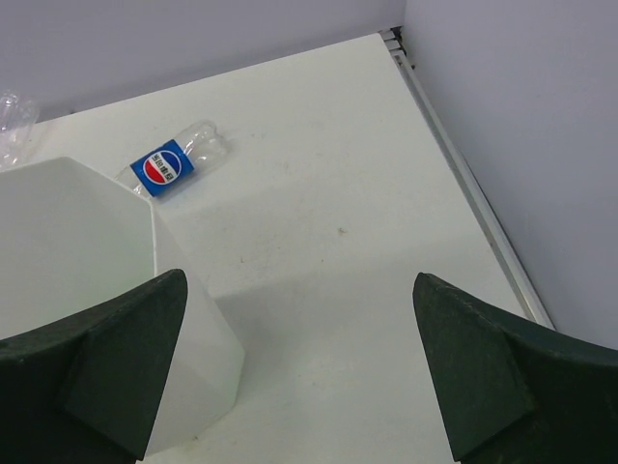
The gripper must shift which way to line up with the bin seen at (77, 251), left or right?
left
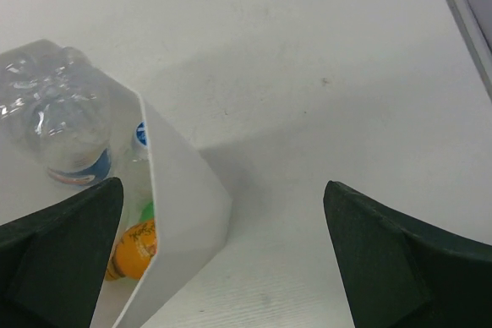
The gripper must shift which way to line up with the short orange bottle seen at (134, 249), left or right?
left
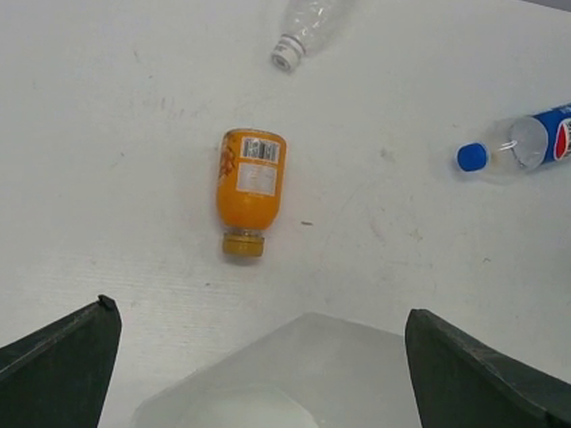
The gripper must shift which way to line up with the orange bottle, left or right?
left
